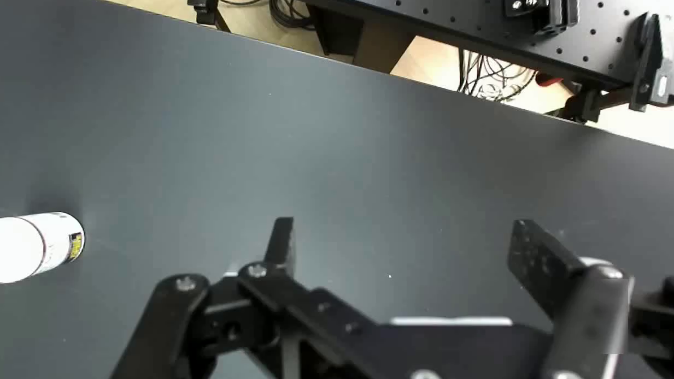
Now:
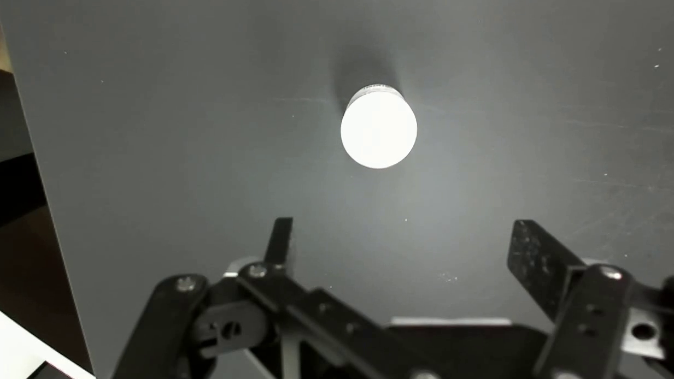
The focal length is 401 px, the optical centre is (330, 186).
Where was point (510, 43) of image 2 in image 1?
[174, 207]
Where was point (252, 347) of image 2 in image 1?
on the gripper
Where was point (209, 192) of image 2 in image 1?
out of view
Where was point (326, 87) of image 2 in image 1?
[18, 203]
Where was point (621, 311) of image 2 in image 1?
on the gripper
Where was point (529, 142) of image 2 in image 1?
hidden
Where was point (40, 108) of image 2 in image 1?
out of view
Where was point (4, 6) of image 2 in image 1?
out of view
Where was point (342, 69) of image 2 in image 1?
[36, 191]
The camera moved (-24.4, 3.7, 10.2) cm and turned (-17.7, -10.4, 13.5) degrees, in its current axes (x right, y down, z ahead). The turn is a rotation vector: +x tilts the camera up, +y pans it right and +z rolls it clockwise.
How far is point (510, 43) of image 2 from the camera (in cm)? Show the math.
Match in image 1: (174, 207)
Lens distortion: small
Without the rotation = (174, 207) rotated by (17.7, 10.4, -13.5) degrees = (245, 111)
Disparity in x = 245 − 510 = -265 px
Pixels from centre = 245 − 330 = -85 px
Depth = (focal length × move right − pixels from centre × move ahead) / disparity = (401 × (-24.4) − (-85) × 10.2) / (-265) = (-9784.4 − (-867)) / (-265) = -8917.4 / (-265) = 33.7 cm
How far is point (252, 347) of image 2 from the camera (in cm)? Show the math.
Match in image 1: it moves with the camera, so can't triangulate
Depth by eye ≈ 11.5 cm
